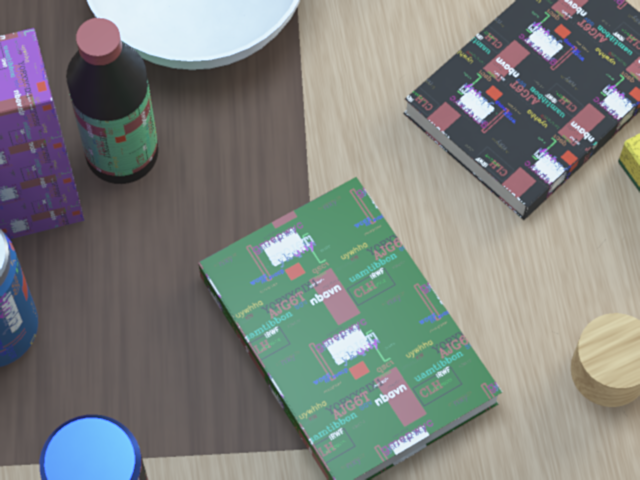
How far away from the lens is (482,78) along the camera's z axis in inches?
54.79

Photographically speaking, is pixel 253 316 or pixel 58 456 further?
pixel 253 316

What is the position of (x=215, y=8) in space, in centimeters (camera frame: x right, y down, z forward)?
(-8.3, -18.5, 143.9)

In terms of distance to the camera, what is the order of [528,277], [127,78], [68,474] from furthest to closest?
[528,277] > [127,78] > [68,474]

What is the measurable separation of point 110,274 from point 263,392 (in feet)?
0.49

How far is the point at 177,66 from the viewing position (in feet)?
4.50

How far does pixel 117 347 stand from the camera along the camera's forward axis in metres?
1.33

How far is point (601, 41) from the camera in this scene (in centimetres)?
140.6

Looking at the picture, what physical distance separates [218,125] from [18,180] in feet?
0.62

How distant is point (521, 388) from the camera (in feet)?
4.32

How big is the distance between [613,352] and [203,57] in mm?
375

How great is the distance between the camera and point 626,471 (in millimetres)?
1291

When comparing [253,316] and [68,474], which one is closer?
[68,474]

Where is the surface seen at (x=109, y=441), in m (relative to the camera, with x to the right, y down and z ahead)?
(-0.137, 0.131, 1.170)

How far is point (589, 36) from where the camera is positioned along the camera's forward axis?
4.618 ft

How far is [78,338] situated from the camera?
1.33m

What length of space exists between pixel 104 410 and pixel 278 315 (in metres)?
0.14
